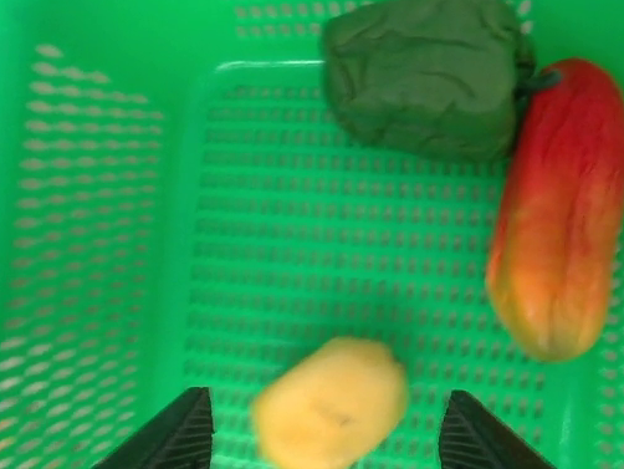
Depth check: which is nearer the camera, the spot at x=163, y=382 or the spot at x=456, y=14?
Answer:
The spot at x=456, y=14
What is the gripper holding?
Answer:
The gripper isn't holding anything; its fingers are open.
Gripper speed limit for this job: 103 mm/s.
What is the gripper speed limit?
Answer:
103 mm/s
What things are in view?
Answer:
A green basket holds a dark green pepper, a long red-orange fruit or vegetable and a rounded yellow item, with two dark gripper fingers at the bottom edge.
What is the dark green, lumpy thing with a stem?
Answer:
a green bell pepper
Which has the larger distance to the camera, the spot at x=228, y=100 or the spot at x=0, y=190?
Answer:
The spot at x=228, y=100
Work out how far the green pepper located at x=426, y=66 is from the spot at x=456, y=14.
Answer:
0.022 m
